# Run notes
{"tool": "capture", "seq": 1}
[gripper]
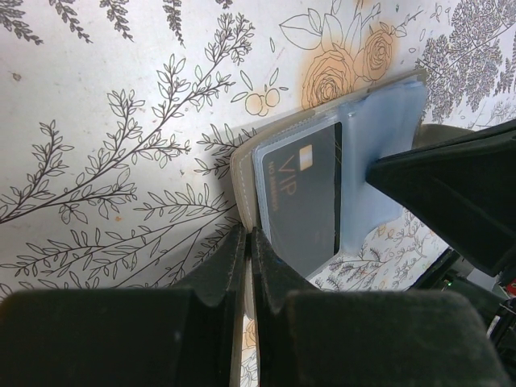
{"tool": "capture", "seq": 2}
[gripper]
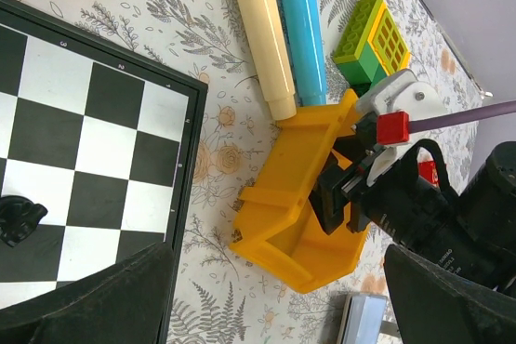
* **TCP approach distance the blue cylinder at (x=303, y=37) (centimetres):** 27.8
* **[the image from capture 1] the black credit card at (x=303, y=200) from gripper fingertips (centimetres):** 3.4
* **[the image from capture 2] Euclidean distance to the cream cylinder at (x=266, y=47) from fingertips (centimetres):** 24.1
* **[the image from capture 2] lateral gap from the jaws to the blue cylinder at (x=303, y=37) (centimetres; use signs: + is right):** 2.2
